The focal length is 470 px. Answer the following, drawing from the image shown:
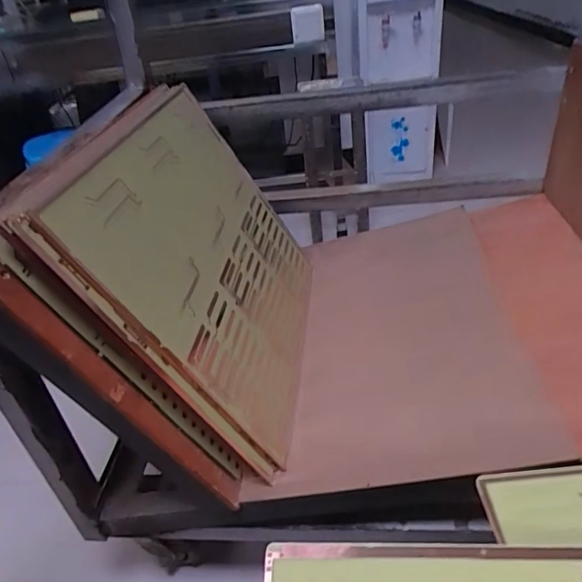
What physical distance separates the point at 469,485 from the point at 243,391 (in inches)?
11.59

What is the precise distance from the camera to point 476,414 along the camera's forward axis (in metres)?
0.59

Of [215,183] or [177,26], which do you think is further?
[177,26]

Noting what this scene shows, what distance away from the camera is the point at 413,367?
0.72 m

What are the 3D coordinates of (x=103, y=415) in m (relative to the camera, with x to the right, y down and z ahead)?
(-0.211, 0.140, 0.533)

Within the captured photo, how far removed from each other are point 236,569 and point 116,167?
0.70 m

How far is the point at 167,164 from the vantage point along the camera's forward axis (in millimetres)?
690

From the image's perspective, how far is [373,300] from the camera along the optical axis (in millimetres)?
932

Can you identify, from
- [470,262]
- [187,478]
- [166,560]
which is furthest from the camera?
[470,262]

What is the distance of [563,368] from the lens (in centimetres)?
59.8

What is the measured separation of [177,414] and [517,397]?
0.42m

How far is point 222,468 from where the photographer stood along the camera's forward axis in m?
0.62

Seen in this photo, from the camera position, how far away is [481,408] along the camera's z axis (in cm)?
59.8

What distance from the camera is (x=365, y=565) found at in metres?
0.34

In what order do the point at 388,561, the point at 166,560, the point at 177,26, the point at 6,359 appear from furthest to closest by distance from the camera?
the point at 177,26 → the point at 166,560 → the point at 6,359 → the point at 388,561

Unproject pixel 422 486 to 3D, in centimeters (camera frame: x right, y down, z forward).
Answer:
(15.6, 23.2, 56.3)

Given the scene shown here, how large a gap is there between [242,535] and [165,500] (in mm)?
122

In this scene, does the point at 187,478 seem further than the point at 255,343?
No

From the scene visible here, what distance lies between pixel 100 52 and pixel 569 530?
137.6cm

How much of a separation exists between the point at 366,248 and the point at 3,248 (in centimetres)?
73.0

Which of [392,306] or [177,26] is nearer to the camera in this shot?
[392,306]

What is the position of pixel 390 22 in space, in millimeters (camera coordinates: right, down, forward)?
(354, -949, 1678)

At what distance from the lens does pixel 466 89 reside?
35.11 inches
